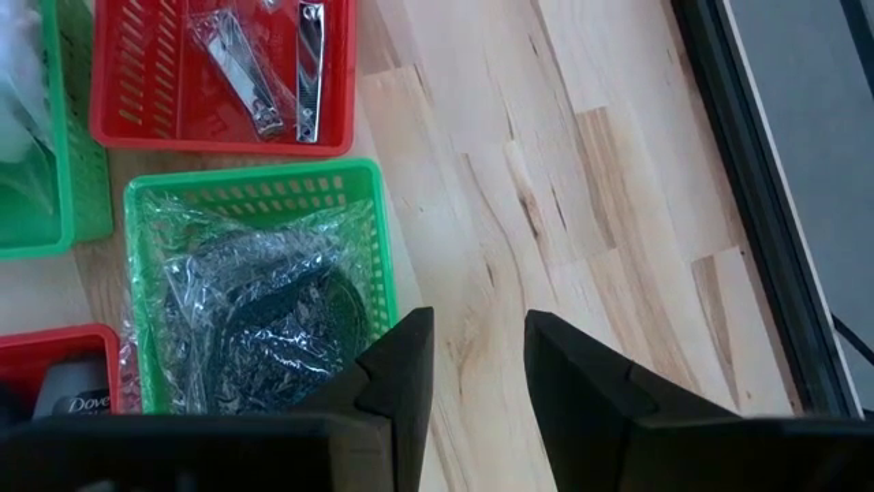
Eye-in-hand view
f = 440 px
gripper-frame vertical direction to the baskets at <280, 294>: Down.
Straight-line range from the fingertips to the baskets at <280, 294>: 12 centimetres.
